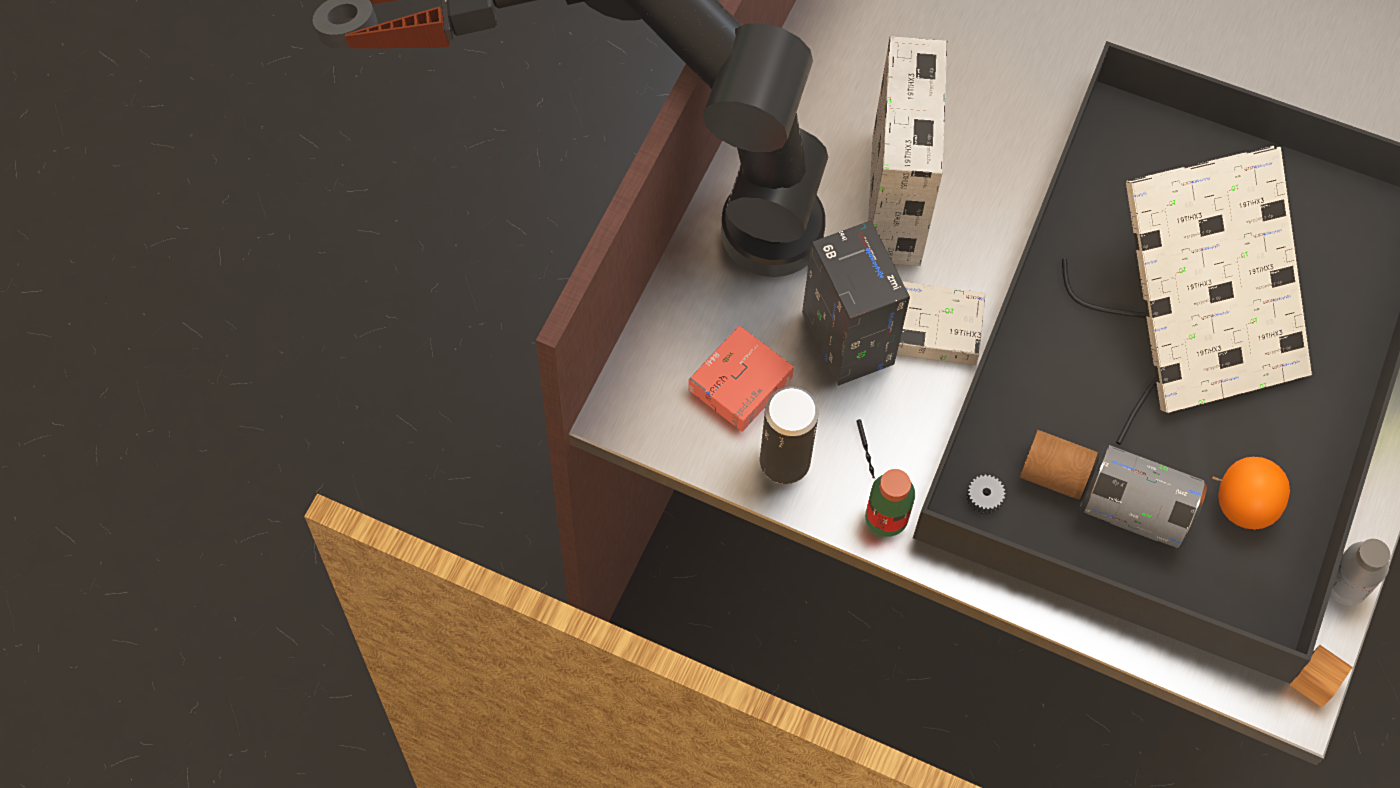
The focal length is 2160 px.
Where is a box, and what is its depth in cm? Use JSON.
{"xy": [942, 324], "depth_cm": 227.7}
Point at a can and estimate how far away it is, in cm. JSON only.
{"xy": [1143, 497], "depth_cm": 215.0}
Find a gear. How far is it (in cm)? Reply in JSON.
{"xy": [988, 488], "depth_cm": 221.3}
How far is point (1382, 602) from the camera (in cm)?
300.8
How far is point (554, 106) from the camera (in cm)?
331.7
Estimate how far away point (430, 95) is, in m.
3.322
